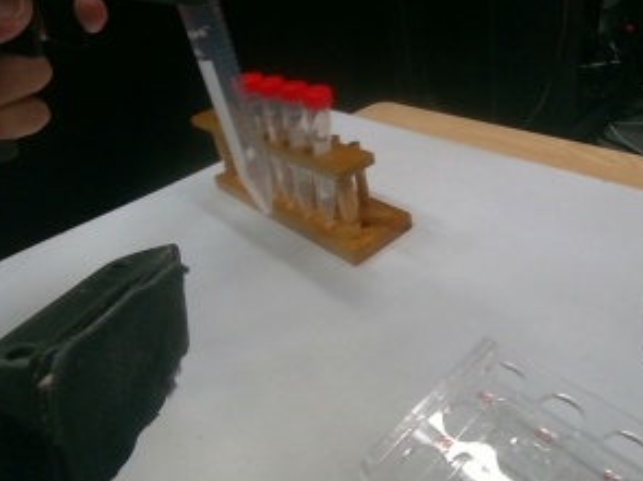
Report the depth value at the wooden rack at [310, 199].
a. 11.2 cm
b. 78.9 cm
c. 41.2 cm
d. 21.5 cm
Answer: c. 41.2 cm
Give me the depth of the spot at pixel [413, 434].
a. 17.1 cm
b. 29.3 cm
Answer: a. 17.1 cm
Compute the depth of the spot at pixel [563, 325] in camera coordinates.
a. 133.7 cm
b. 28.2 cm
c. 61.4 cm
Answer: b. 28.2 cm
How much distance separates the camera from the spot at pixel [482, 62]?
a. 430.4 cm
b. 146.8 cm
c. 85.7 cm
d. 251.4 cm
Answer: b. 146.8 cm
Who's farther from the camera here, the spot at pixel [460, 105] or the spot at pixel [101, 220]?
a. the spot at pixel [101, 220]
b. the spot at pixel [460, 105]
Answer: b. the spot at pixel [460, 105]
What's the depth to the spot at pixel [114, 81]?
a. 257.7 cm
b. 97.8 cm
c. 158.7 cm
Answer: b. 97.8 cm
